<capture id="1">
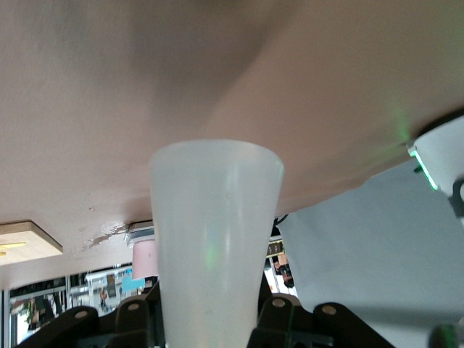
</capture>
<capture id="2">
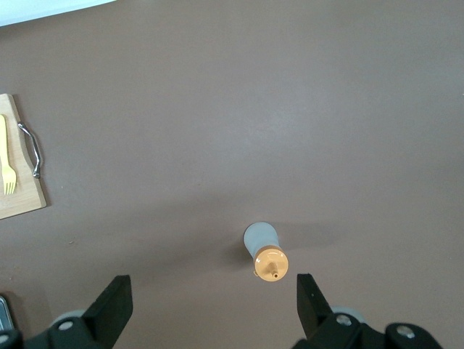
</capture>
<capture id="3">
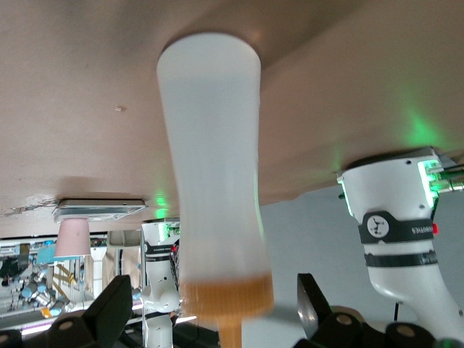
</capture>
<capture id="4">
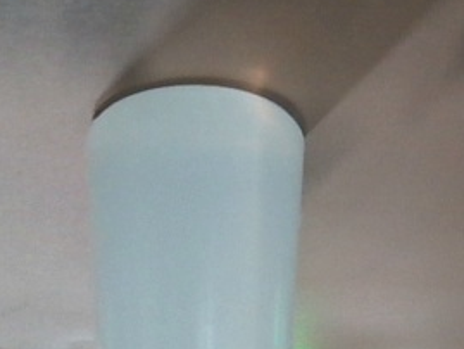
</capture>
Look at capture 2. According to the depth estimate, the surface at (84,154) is 0.582 m from the camera.
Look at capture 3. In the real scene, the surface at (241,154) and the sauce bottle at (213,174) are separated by 0.021 m, point to point.
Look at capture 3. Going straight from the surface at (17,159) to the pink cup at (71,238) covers 0.327 m.
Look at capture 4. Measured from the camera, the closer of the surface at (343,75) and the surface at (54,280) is the surface at (343,75).
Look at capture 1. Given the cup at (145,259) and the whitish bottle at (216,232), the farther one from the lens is the cup.
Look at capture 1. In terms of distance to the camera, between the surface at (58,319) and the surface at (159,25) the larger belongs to the surface at (159,25).
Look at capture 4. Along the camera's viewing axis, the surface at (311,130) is 0.227 m out.
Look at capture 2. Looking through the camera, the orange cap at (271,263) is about 0.436 m away.
